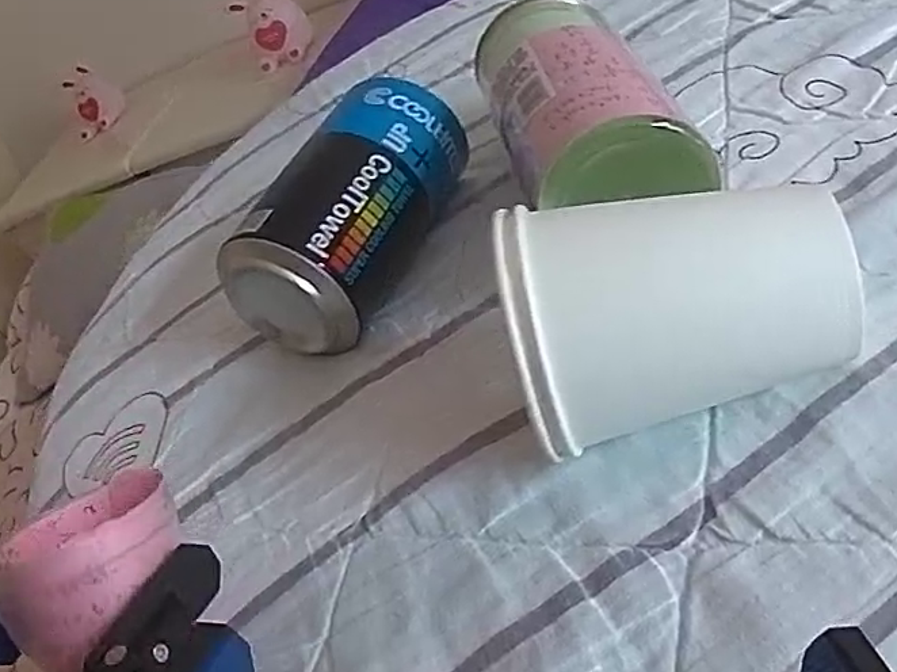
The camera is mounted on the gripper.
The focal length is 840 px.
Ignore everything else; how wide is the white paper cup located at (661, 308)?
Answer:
I'd estimate 2.3in.
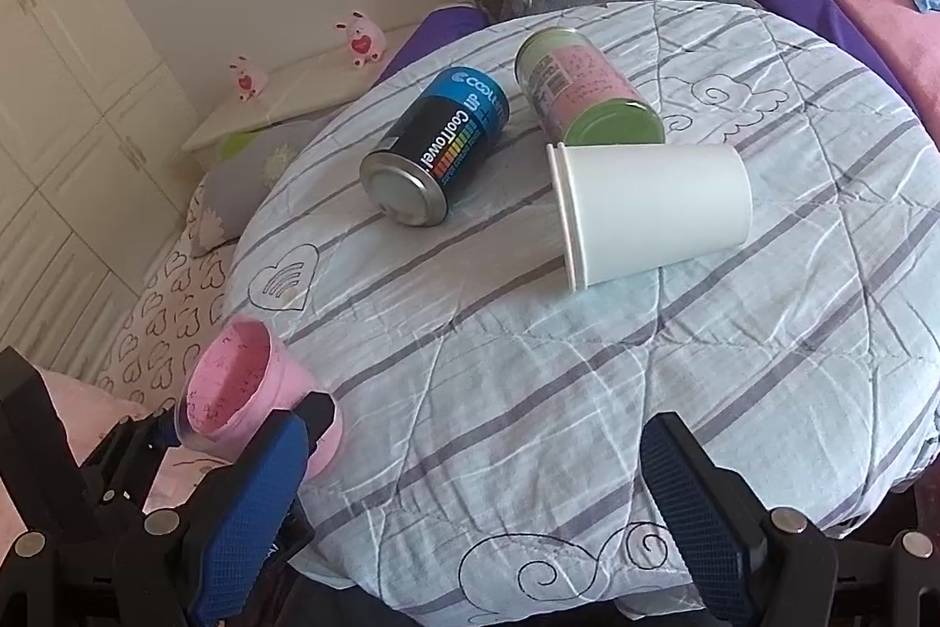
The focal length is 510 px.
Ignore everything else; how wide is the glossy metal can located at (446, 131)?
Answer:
I'd estimate 2.4in.
